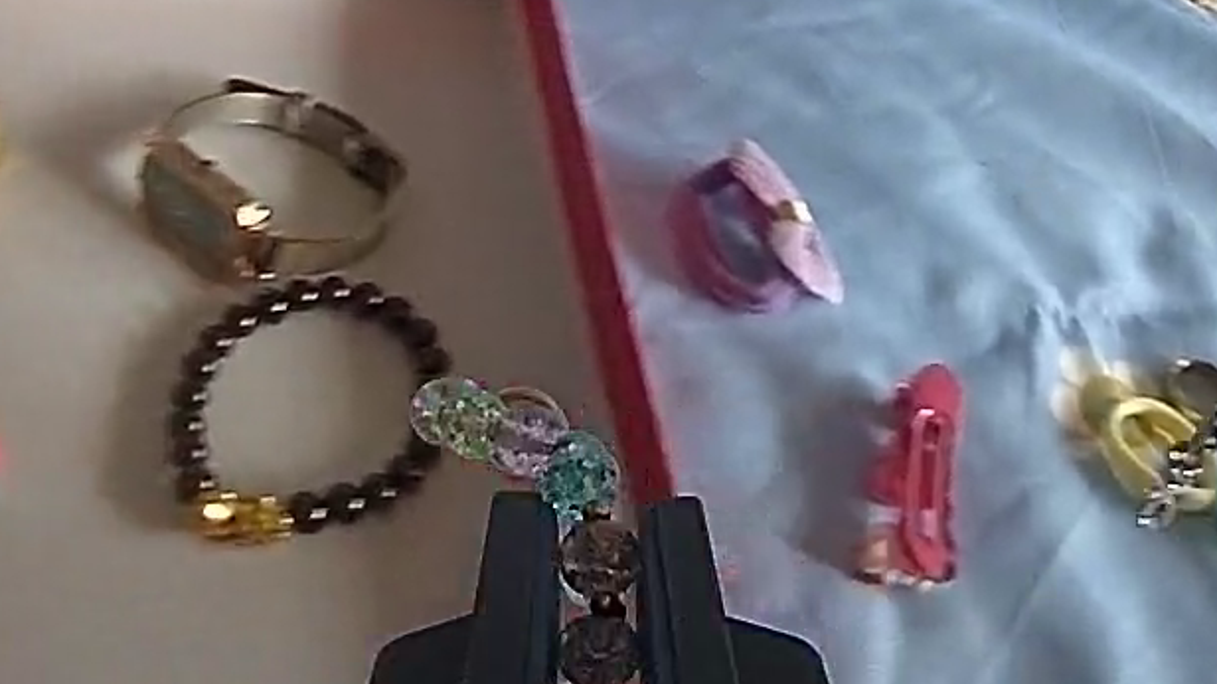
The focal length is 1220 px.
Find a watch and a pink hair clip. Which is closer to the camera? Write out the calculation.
Watch: pixel (224, 230), depth ≈ 26.0 cm
Pink hair clip: pixel (749, 248), depth ≈ 31.4 cm
Compare the depths: 26.0 < 31.4
Closer: watch
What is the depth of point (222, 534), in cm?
22.4
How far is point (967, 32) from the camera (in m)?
0.401
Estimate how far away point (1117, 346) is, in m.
0.330
